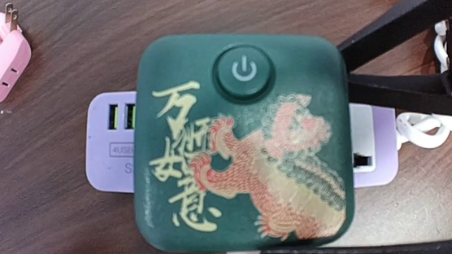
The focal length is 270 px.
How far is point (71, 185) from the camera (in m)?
0.141
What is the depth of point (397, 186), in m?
0.158
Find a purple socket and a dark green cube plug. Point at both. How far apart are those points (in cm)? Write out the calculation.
Purple socket: pixel (106, 143), depth ≈ 11.8 cm
Dark green cube plug: pixel (241, 143), depth ≈ 6.2 cm
Offset in the image plane ≈ 7.1 cm
Depth offset = 11.8 − 6.2 = 5.6 cm
Distance = √(offset in the image plane² + depth offset²) = √(7.1² + 5.6²) = 9.0 cm
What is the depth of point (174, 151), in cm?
6.1
